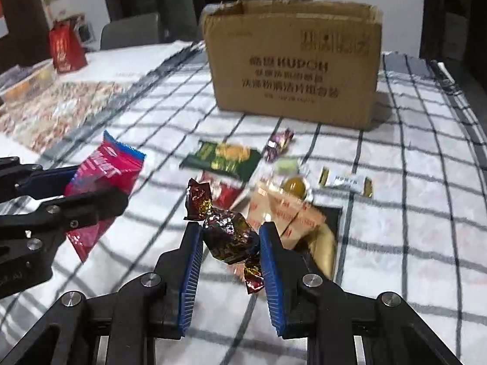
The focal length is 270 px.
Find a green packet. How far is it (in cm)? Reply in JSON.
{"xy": [235, 160], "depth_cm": 30.8}
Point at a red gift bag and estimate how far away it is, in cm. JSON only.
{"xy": [68, 54], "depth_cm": 80.9}
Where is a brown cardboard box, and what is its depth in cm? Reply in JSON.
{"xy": [297, 58], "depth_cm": 30.6}
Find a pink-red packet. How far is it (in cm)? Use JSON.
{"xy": [114, 164], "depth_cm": 14.4}
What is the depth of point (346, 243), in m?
0.215
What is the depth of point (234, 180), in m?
0.297
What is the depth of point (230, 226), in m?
0.121
